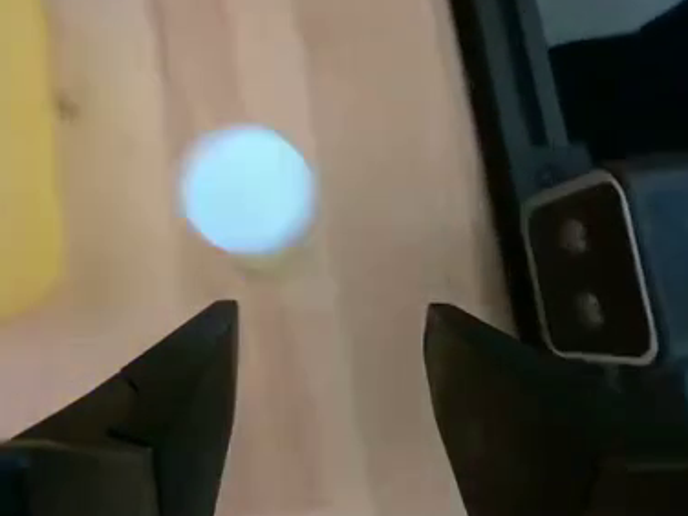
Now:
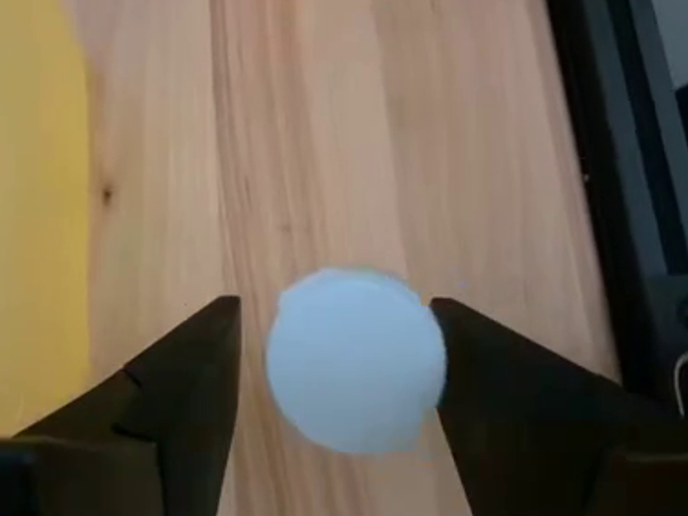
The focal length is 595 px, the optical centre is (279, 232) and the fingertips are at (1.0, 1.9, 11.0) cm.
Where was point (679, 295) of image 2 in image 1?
[537, 167]
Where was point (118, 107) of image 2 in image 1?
[70, 38]
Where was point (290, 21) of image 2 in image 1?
out of view
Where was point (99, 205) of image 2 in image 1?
[61, 124]
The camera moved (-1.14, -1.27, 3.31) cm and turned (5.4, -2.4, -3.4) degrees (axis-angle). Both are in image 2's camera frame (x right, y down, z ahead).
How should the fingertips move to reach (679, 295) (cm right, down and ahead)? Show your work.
Match in image 1: (537, 167)
Lens distortion: small
Without the rotation = (537, 167) rotated by (-5.4, 2.4, 3.4) degrees = (568, 239)
Parallax in x = 568 - 679 = -111 px
Pixels from centre = 568 - 279 = 289 px
Depth = (focal length · move right - pixels from centre · move ahead) / parallax = (595 · (-1.14) - 289 · 3.31) / (-111) = (-678.3 - 956.59) / (-111) = -1634.89 / (-111) = 14.7 cm
Right of the camera ≈ 10.0 cm
Down from the camera ≈ 1.6 cm
Offset = (right, down, depth) - fingertips = (10.0, 1.6, 14.7) - (1.0, 1.9, 11.0) = (9.0, -0.3, 3.7) cm
If I closed now, would that point be between the fingertips? no
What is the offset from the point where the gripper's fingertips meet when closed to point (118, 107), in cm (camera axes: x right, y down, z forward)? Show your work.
Match in image 1: (70, 38)
Lens distortion: small, but the parallax is too slight for a reliable depth
Estimated depth ≈ 16.4 cm
Right of the camera = (x - centre x) · depth / focal length = (118 - 279) · 16.4 / 595 = -4.4 cm
Down from the camera = (y - centre y) · depth / focal length = (107 - 232) · 16.4 / 595 = -3.4 cm
Offset = (right, down, depth) - fingertips = (-4.4, -3.4, 16.4) - (1.0, 1.9, 11.0) = (-5.4, -5.3, 5.4) cm
If I closed now, would that point be between the fingertips? no
